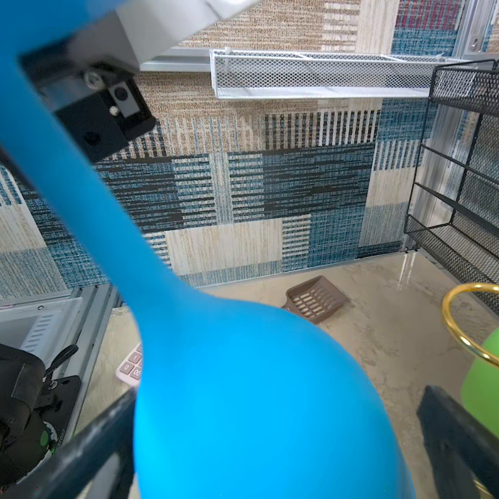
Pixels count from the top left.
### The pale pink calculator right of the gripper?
no

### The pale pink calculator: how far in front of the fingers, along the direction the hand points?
Close to 23.9 centimetres.

